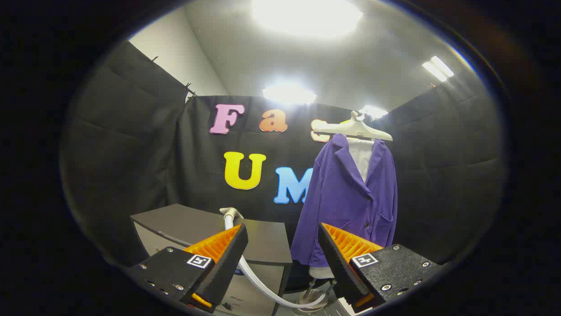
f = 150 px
Less than 20 centimetres from the camera: is that where the grey box-shaped cabinet at pixel (260,243) is?
[A] No
[B] Yes
-> A
For this image, is the white shirt at pixel (362,157) less than 33 centimetres away from the camera?
[A] No
[B] Yes
-> A
Depth check: is point (302,246) in front of point (243,151) from the camera's point of view?
[A] Yes
[B] No
-> A
What's the z-distance of point (174,184) from the camera?
[A] 161.3 centimetres
[B] 46.0 centimetres
[C] 86.2 centimetres
[D] 302.1 centimetres
-> C
Tell me the distance between the camera and point (275,69).
[A] 218.6 centimetres
[B] 139.0 centimetres
[C] 343.8 centimetres
-> A
